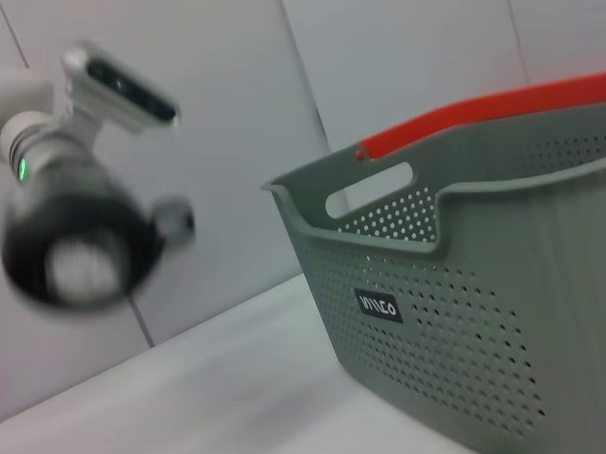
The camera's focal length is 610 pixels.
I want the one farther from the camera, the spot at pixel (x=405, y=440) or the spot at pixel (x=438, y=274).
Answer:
the spot at pixel (x=405, y=440)
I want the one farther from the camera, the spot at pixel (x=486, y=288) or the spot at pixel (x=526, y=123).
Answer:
the spot at pixel (x=526, y=123)
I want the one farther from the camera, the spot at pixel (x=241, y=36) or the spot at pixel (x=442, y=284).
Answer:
the spot at pixel (x=241, y=36)
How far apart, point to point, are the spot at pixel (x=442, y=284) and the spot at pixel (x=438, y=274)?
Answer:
~0.7 centimetres
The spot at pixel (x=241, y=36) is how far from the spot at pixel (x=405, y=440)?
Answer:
~62.9 centimetres
